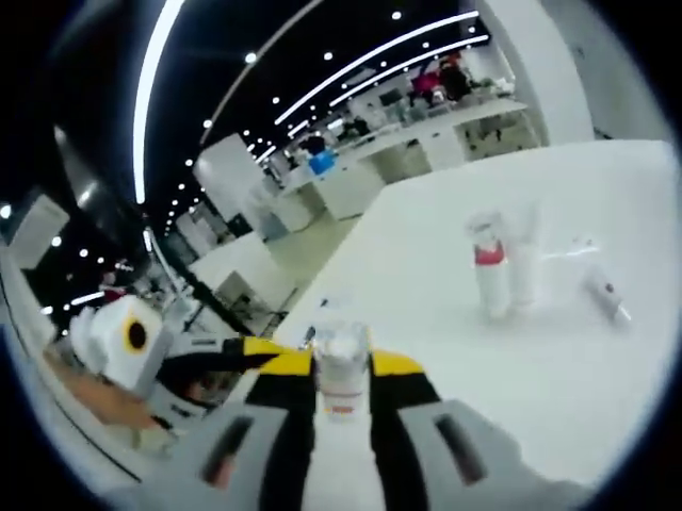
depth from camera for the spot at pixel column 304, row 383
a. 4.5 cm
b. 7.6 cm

b

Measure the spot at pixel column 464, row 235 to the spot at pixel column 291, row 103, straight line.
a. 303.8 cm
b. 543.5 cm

b

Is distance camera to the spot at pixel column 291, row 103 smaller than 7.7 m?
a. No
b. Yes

b

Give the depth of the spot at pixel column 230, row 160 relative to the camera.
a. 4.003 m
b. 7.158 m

a

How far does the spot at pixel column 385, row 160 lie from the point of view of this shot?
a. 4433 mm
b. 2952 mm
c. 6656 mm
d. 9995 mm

b

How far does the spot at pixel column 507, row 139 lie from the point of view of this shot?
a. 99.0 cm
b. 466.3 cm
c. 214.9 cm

c

